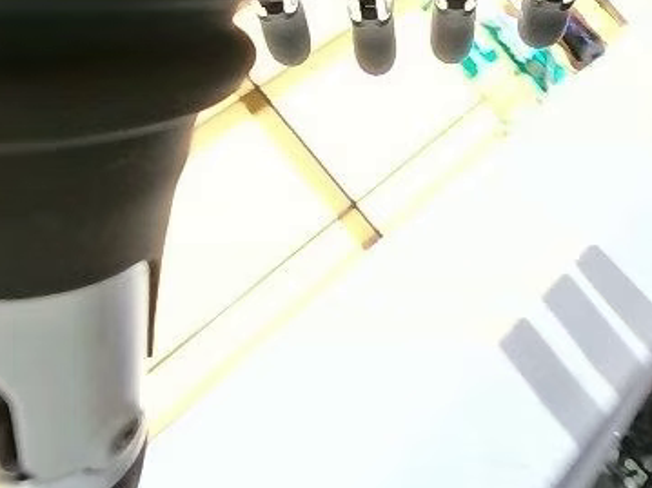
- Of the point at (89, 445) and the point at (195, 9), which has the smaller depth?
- the point at (195, 9)
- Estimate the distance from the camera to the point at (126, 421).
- approximately 3.1 inches
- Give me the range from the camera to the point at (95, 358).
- approximately 2.8 inches
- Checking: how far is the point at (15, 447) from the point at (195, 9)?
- approximately 2.1 inches
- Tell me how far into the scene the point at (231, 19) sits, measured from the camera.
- approximately 2.4 inches
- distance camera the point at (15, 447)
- approximately 2.8 inches
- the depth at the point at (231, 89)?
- approximately 2.5 inches
